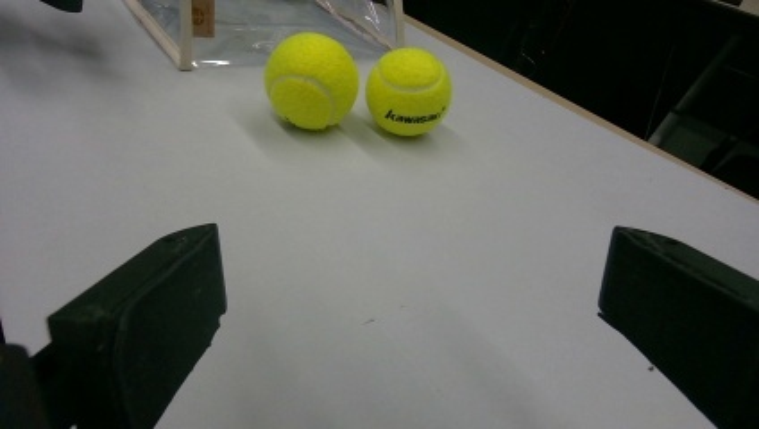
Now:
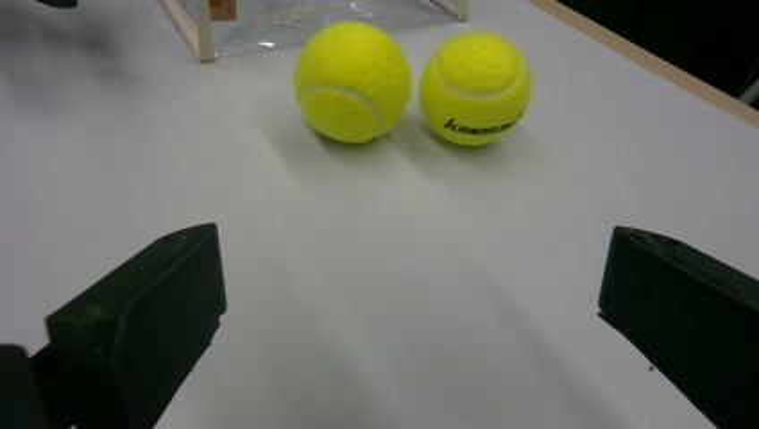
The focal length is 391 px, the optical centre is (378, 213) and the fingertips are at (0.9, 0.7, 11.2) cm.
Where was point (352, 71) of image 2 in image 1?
[311, 64]
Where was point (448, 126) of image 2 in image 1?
[388, 116]
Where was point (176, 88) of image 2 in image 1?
[159, 87]
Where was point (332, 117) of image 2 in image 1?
[295, 101]
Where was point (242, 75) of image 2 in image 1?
[217, 82]
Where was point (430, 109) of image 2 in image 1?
[373, 104]
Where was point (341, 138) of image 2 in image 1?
[302, 124]
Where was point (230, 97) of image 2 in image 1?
[207, 96]
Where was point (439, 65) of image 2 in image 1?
[379, 69]
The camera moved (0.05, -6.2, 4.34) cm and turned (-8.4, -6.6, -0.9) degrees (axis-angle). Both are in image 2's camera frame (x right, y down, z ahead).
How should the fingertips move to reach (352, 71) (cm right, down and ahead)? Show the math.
In image 1: (311, 64)
Lens distortion: small
Without the rotation = (311, 64) rotated by (8.4, 6.6, 0.9) degrees = (357, -4)
Shift in y = -4 - 71 = -75 px
Pixels from centre = -4 - 213 = -217 px
Depth = (focal length * move down - pixels from centre * move ahead) / shift = (391 * (-6.2) - (-217) * 4.34) / (-75) = (-2424.2 - (-941.78)) / (-75) = -1482.42 / (-75) = 19.8 cm
Right of the camera ≈ -1.4 cm
Down from the camera ≈ -7.3 cm
From the fingertips = (right, down, depth) - fingertips = (-1.4, -7.3, 19.8) - (0.9, 0.7, 11.2) = (-2.3, -8.0, 8.6) cm
Between the fingers? no
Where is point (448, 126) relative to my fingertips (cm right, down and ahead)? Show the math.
In image 1: (388, 116)
Lens distortion: small
Without the rotation = (388, 116) rotated by (8.4, 6.6, 0.9) degrees = (437, 52)
Shift in y = 52 - 126 = -74 px
Pixels from centre = 52 - 213 = -161 px
Depth = (focal length * move down - pixels from centre * move ahead) / shift = (391 * (-6.2) - (-161) * 4.34) / (-74) = (-2424.2 - (-698.74)) / (-74) = -1725.46 / (-74) = 23.3 cm
Right of the camera = (x - centre x) * depth / focal length = (448 - 378) * 23.3 / 391 = 4.2 cm
Down from the camera = (y - centre y) * depth / focal length = (126 - 213) * 23.3 / 391 = -5.2 cm
From the fingertips = (right, down, depth) - fingertips = (4.2, -5.2, 23.3) - (0.9, 0.7, 11.2) = (3.3, -5.9, 12.1) cm
Between the fingers? no
